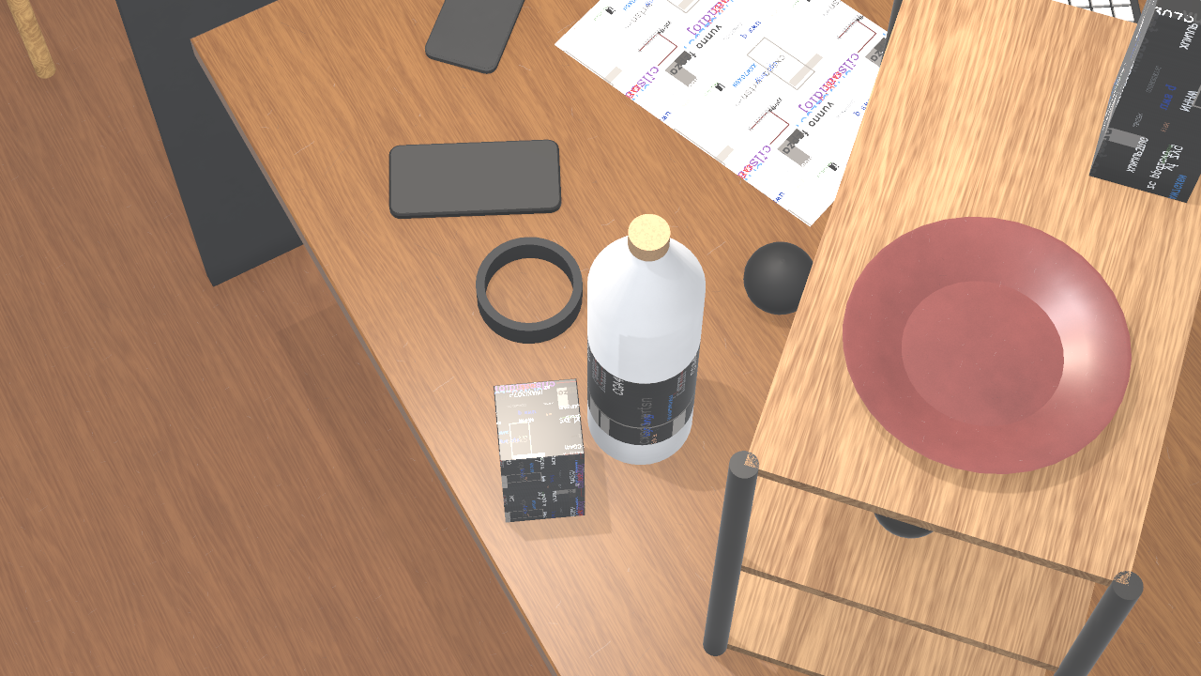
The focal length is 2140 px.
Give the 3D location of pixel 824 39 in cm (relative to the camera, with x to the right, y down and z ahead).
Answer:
(20.6, -27.4, 196.5)

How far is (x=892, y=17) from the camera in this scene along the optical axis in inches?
63.74

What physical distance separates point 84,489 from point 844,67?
1.251 metres

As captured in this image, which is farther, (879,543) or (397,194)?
(397,194)

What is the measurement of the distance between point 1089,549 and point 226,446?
1.604m

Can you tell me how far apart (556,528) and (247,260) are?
121.2cm

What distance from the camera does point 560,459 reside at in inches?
64.72

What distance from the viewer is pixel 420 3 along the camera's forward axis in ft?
6.501

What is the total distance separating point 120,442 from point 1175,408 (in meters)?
1.461

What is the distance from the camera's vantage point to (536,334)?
1.808 metres

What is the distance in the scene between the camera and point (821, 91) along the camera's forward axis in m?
1.939

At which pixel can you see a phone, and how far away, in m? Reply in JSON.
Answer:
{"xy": [475, 178], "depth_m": 1.886}

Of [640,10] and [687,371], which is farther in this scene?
[640,10]

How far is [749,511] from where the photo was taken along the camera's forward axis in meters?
1.436

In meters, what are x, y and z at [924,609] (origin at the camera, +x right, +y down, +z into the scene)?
(0.231, 0.193, 1.520)

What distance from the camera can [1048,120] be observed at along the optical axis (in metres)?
1.503

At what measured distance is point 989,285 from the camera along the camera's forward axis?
56.61 inches

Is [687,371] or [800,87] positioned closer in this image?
[687,371]
